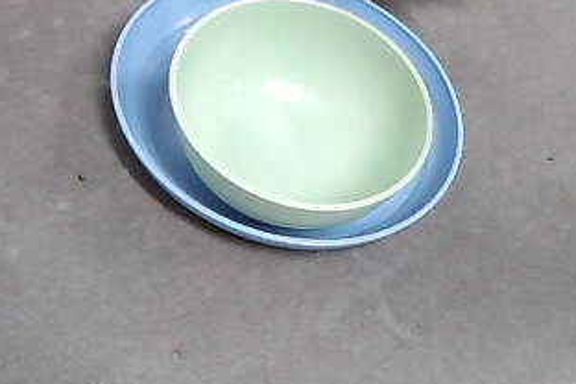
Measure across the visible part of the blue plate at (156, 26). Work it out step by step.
True span ≈ 19.7 cm
Opposite edges: (125, 29), (445, 189)
Apparent span = √((445 − 125)² + (189 − 29)²) = 358 px
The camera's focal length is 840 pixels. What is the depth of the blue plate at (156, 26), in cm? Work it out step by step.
Depth = focal length × true span ÷ apparent span = 840 × 19.7 ÷ 358 = 46.2 cm
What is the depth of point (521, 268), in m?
0.48
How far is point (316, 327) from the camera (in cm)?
42.5
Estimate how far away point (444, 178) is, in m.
0.47
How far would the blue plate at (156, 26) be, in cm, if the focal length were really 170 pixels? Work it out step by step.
Depth = focal length × true span ÷ apparent span = 170 × 19.7 ÷ 358 = 9.4 cm
